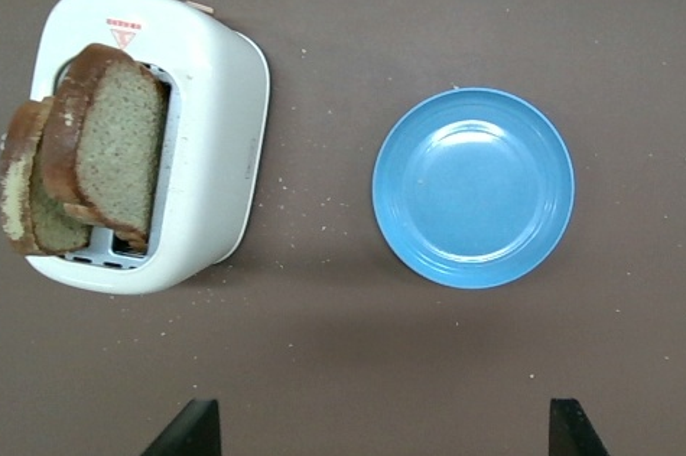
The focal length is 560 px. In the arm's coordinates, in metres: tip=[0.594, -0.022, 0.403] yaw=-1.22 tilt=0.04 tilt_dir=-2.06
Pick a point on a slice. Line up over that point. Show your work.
Slice: at (39, 228)
Spot straight below the gripper: (400, 213)
Offset right in the picture ≈ -0.223 m
Offset up in the picture ≈ 0.026 m, ignoring height (the point only appears below the landing spot because of the viewpoint)
Picture right, in the arm's axes = (cos(yaw), sin(yaw)) = (cos(-1.22), sin(-1.22)) = (0.344, -0.939)
Picture up, in the arm's axes = (-sin(yaw), cos(yaw)) = (0.939, 0.344)
Move = offset right * picture right + offset up * picture up = -0.223 * (0.344, -0.939) + 0.026 * (0.939, 0.344) = (-0.052, 0.218) m
Goal = tip + move = (0.594, -0.022) + (-0.052, 0.218) = (0.542, 0.196) m
Length of the move = sqrt((-0.052)^2 + 0.218^2) = 0.224 m
Lined up before moving (within 0.02 m)? 0.224 >= 0.02, so no
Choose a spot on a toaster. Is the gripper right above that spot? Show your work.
Toaster: at (213, 71)
Spot straight below the gripper: (400, 213)
Offset right in the picture ≈ -0.132 m
Offset up in the picture ≈ 0.127 m
Picture right, in the arm's axes = (cos(yaw), sin(yaw)) = (cos(-1.22), sin(-1.22)) = (0.344, -0.939)
Picture up, in the arm's axes = (-sin(yaw), cos(yaw)) = (0.939, 0.344)
Move = offset right * picture right + offset up * picture up = -0.132 * (0.344, -0.939) + 0.127 * (0.939, 0.344) = (0.074, 0.168) m
Goal = tip + move = (0.594, -0.022) + (0.074, 0.168) = (0.668, 0.146) m
Length of the move = sqrt(0.074^2 + 0.168^2) = 0.184 m
Lined up (within 0.02 m)? 0.184 >= 0.02, so no
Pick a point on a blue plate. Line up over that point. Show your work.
Blue plate: at (472, 178)
Spot straight below the gripper: (400, 213)
Offset right in the picture ≈ 0.073 m
Offset up in the picture ≈ 0.033 m
Picture right, in the arm's axes = (cos(yaw), sin(yaw)) = (cos(-1.22), sin(-1.22)) = (0.344, -0.939)
Picture up, in the arm's axes = (-sin(yaw), cos(yaw)) = (0.939, 0.344)
Move = offset right * picture right + offset up * picture up = 0.073 * (0.344, -0.939) + 0.033 * (0.939, 0.344) = (0.056, -0.057) m
Goal = tip + move = (0.594, -0.022) + (0.056, -0.057) = (0.650, -0.079) m
Length of the move = sqrt(0.056^2 + (-0.057)^2) = 0.080 m
Lined up before moving (within 0.02 m)? 0.080 >= 0.02, so no
